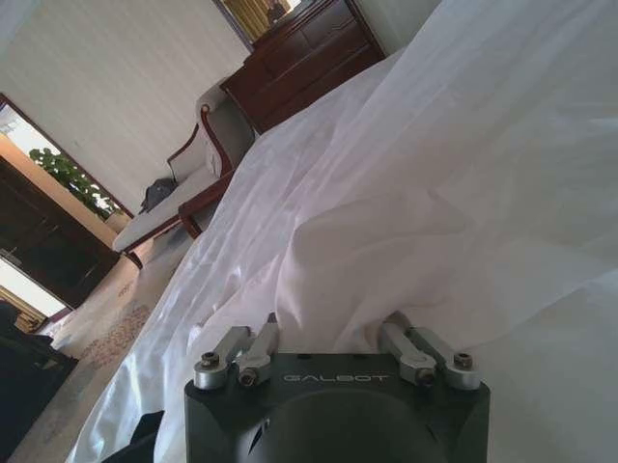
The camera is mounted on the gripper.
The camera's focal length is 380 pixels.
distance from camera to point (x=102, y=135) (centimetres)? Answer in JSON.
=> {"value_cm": 384.2}
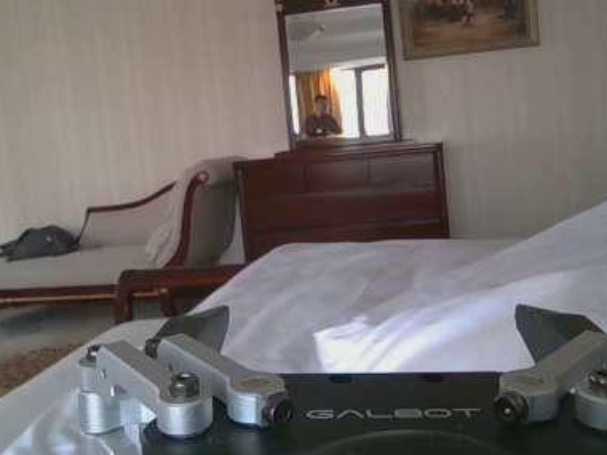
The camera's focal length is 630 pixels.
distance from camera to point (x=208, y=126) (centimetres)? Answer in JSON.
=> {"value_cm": 402.3}
